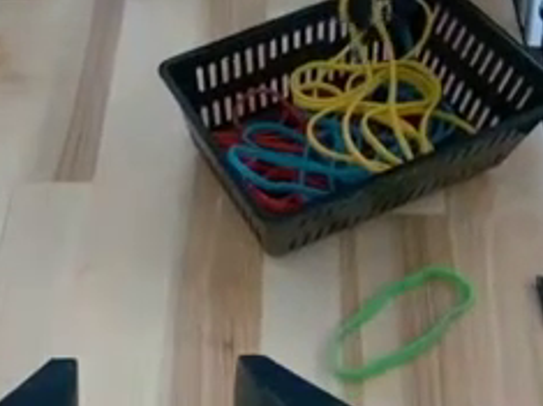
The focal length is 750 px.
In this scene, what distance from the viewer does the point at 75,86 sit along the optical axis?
1.448 ft

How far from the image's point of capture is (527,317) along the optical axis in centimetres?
36.2

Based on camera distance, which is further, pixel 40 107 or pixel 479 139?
pixel 40 107

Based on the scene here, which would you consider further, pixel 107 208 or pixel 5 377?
pixel 107 208

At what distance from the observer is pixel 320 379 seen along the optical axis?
1.100 feet

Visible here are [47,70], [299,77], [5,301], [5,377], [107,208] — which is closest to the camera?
[5,377]

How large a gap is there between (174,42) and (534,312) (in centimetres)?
25.1

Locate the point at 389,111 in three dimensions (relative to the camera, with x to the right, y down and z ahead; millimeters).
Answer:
(56, -45, 402)

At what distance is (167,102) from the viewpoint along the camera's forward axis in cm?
43.6

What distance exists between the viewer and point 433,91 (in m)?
0.412

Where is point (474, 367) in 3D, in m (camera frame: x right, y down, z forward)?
(0.085, 0.072, 0.344)

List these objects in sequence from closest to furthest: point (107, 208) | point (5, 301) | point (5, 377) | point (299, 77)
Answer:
point (5, 377) < point (5, 301) < point (107, 208) < point (299, 77)

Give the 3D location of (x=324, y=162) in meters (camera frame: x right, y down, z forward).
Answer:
(0.024, -0.019, 0.385)

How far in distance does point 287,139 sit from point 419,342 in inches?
4.86

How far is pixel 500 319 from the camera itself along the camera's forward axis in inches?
14.18

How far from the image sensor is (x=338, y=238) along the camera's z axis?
383 millimetres

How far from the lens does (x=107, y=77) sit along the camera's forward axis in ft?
1.465

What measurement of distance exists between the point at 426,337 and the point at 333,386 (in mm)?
46

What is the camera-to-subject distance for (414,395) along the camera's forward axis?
333mm

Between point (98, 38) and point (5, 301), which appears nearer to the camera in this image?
point (5, 301)

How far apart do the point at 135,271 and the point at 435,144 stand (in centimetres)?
16.5

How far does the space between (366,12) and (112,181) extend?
149 mm

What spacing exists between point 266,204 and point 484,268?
104mm
